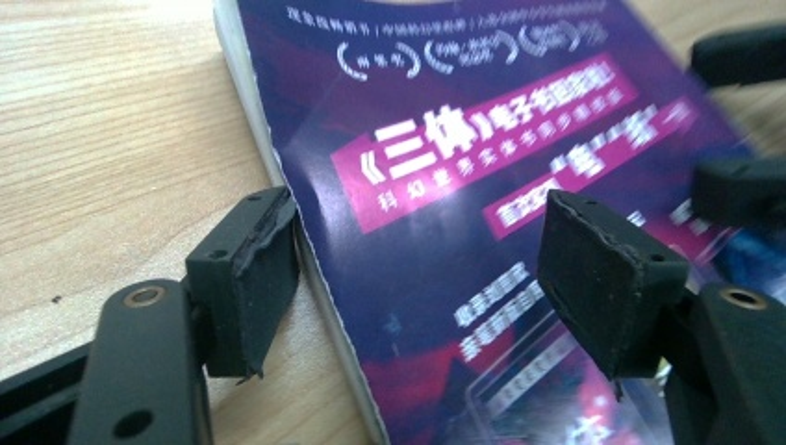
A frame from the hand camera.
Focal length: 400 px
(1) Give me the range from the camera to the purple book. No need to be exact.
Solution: 0.12 meters.
